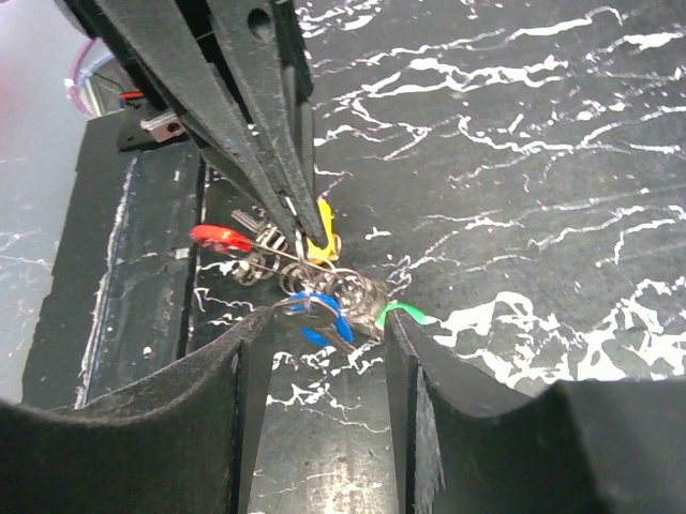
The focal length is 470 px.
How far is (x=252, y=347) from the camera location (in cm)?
11.2

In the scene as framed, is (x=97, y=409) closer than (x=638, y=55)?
Yes

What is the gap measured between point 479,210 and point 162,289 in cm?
22.7

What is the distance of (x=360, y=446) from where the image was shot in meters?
0.250

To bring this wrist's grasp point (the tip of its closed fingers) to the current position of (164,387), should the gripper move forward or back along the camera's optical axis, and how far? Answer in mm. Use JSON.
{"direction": "back", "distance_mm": 66}

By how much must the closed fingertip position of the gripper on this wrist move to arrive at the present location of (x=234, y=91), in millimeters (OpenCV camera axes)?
(-33, -78, 16)

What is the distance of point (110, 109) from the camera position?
0.454 m

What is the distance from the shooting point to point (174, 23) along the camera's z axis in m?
0.146

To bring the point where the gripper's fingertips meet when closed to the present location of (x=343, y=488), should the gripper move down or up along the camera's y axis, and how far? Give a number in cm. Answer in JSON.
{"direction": "down", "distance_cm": 10.3}

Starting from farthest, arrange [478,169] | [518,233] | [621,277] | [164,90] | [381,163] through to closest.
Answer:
[381,163], [478,169], [518,233], [621,277], [164,90]

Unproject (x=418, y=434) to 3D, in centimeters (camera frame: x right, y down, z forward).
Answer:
(1.3, 3.0, 7.8)

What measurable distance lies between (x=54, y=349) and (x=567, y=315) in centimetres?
34.0

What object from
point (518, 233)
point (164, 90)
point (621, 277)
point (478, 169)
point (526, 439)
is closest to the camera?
point (526, 439)

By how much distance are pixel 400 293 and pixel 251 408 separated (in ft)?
0.606

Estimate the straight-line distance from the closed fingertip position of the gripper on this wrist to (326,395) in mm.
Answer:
133

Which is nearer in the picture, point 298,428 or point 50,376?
point 298,428

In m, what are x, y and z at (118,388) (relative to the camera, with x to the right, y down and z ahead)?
(-0.148, 0.087, 0.306)

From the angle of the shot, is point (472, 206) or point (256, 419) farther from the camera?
point (472, 206)

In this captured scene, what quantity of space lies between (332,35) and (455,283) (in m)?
0.268

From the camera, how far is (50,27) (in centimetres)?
56.1

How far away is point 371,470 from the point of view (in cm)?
24.3

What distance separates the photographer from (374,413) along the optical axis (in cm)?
25.6

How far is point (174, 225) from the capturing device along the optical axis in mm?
362

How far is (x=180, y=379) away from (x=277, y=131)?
10.0 centimetres

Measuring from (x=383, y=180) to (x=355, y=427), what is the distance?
0.549 ft

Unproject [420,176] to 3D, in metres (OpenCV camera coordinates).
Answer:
(0.054, -0.056, 0.323)

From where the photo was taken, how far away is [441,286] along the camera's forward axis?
0.281m
